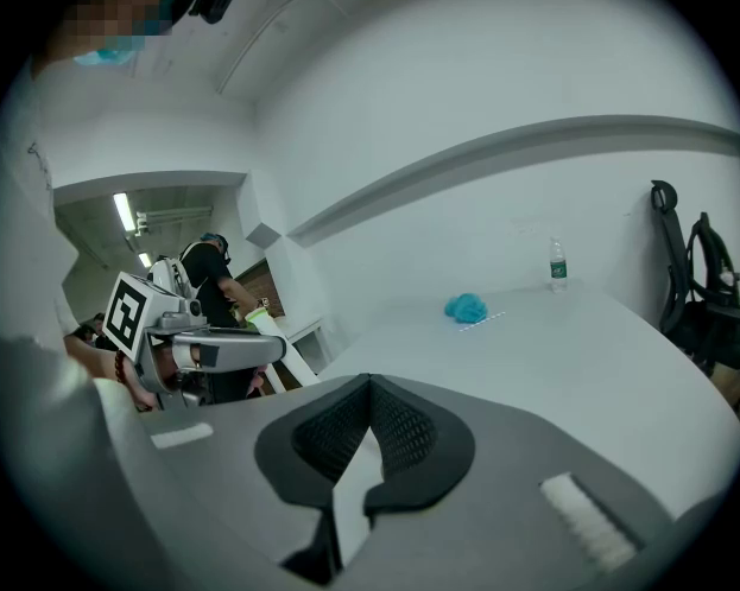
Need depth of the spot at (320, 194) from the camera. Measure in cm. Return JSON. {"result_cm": 108.3}
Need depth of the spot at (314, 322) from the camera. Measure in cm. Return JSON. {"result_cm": 126.0}
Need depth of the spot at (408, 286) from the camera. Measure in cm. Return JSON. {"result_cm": 112.3}
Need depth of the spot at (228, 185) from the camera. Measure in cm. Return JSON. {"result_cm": 121.9}
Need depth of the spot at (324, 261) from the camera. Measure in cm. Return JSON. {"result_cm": 143.0}
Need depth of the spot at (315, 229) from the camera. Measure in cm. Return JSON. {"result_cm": 138.3}
